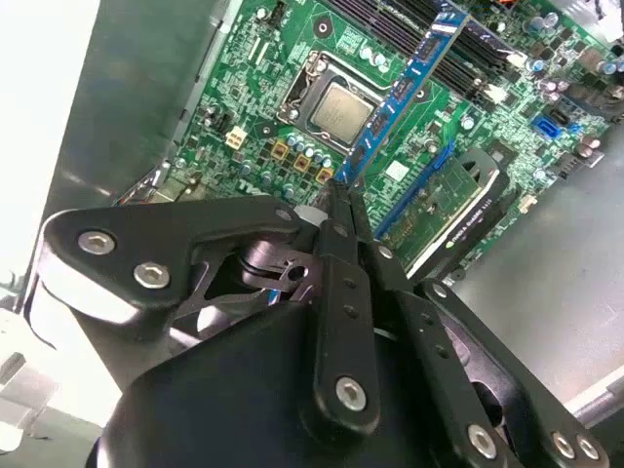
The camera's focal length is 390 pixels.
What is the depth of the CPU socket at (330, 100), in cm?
25.2
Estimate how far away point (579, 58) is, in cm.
23.4
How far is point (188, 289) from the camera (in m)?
0.077
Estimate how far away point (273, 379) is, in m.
0.070
